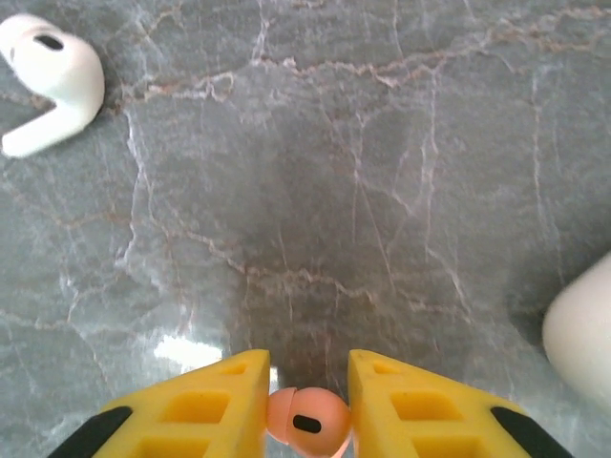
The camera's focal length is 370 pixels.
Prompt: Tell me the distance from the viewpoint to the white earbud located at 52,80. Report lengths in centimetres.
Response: 7.5 cm

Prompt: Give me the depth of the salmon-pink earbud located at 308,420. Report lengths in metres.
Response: 0.087 m

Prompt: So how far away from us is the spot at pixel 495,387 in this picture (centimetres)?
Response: 9.6 cm

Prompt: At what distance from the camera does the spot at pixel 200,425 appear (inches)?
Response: 2.3 in

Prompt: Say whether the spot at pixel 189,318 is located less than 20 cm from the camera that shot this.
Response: yes

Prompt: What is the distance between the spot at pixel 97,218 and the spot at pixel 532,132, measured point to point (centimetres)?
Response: 10.6 cm

